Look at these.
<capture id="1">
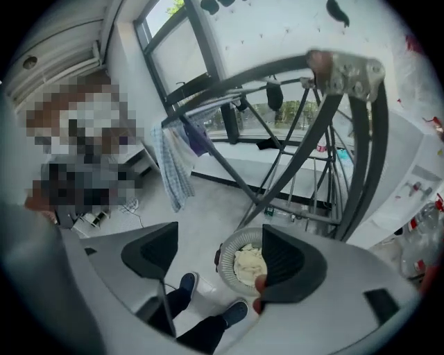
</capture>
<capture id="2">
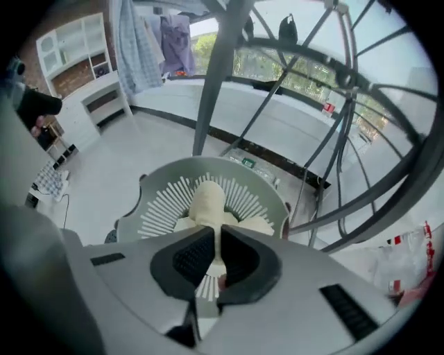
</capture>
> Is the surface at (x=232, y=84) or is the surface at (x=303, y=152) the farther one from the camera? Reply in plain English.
The more distant is the surface at (x=232, y=84).
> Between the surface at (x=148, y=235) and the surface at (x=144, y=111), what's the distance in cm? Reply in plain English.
Roughly 173.5 cm in a straight line.
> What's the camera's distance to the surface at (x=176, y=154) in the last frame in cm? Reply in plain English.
Depth: 70.1 cm.
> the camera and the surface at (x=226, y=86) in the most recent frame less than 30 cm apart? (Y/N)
N
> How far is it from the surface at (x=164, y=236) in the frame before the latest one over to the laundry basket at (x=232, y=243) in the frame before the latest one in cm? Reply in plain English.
About 57.9 cm.
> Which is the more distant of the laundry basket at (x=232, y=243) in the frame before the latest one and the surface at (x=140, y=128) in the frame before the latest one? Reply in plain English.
It would be the surface at (x=140, y=128) in the frame before the latest one.
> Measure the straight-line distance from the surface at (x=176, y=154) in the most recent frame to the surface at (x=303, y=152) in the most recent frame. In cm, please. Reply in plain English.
Straight line: 80.4 cm.
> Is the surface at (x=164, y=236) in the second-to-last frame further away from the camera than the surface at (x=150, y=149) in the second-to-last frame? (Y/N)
N
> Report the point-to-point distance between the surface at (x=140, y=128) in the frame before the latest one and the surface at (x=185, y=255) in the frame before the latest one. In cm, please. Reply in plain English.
Roughly 202.9 cm.
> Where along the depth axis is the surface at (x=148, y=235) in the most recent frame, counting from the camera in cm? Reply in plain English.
That's 23.1 cm.
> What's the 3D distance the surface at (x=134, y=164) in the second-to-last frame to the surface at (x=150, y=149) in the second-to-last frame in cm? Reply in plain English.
54.1 cm
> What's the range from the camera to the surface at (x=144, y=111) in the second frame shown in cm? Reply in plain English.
The depth is 121.1 cm.
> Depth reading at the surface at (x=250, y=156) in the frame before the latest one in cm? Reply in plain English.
It's roughly 83.3 cm from the lens.
